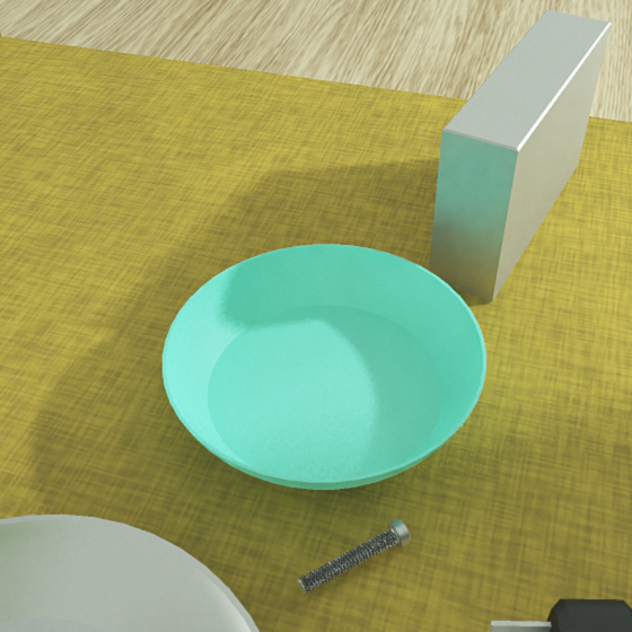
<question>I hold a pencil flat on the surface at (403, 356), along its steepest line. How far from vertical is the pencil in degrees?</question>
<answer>90°</answer>
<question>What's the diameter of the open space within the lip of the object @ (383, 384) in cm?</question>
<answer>12.3 cm</answer>
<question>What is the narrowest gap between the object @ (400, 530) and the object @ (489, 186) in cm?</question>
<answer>12.7 cm</answer>
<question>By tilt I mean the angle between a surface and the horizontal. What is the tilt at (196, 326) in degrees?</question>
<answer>61°</answer>
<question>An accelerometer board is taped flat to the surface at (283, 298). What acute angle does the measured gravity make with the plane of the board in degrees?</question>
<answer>36°</answer>
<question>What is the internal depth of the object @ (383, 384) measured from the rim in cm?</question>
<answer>2.4 cm</answer>
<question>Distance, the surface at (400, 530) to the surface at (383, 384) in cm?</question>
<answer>7.0 cm</answer>
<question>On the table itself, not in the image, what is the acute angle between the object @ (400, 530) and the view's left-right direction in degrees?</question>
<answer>30°</answer>
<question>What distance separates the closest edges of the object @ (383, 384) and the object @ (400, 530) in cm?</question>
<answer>1.4 cm</answer>
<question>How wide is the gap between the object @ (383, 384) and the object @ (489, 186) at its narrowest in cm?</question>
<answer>2.3 cm</answer>
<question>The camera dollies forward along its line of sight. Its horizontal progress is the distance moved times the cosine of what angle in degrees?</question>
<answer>45°</answer>
